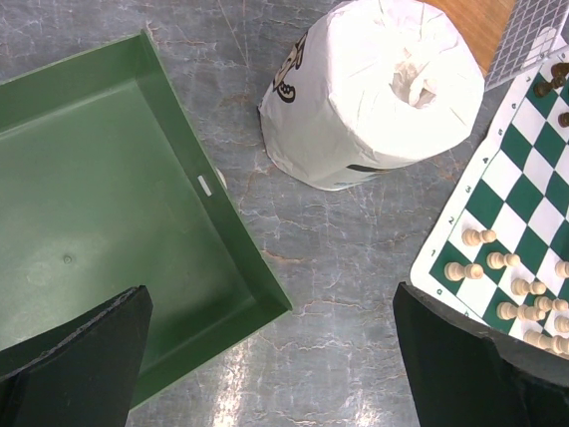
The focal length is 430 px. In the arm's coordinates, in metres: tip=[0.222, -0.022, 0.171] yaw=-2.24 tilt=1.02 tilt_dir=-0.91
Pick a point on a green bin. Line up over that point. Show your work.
Green bin: pixel (39, 200)
Spot straight below the gripper: (190, 287)
Gap right in the image ≈ -0.097 m
Gap up in the image ≈ 0.055 m
Image right, in the arm's axes = (cos(yaw), sin(yaw)) = (cos(-2.24), sin(-2.24)) = (-0.620, -0.784)
Image up, in the arm's axes = (-sin(yaw), cos(yaw)) = (0.784, -0.620)
Move = gap right · image right + gap up · image up = -0.097 · (-0.620, -0.784) + 0.055 · (0.784, -0.620) = (0.103, 0.042) m
Goal = tip + move = (0.222, -0.022) + (0.103, 0.042) = (0.325, 0.020) m
Length of the move = √(0.103² + 0.042²) = 0.111 m
Lined up to begin with (within 0.02 m)? 0.111 ≥ 0.02, so no
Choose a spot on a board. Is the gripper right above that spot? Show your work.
Board: pixel (535, 194)
Spot straight below the gripper: (190, 287)
Gap right in the image ≈ 0.343 m
Gap up in the image ≈ 0.090 m
Image right, in the arm's axes = (cos(yaw), sin(yaw)) = (cos(-2.24), sin(-2.24)) = (-0.620, -0.784)
Image up, in the arm's axes = (-sin(yaw), cos(yaw)) = (0.784, -0.620)
Move = gap right · image right + gap up · image up = 0.343 · (-0.620, -0.784) + 0.090 · (0.784, -0.620) = (-0.142, -0.325) m
Goal = tip + move = (0.222, -0.022) + (-0.142, -0.325) = (0.080, -0.347) m
Length of the move = √((-0.142)² + (-0.325)²) = 0.355 m
Lined up (within 0.02 m)? 0.355 ≥ 0.02, so no
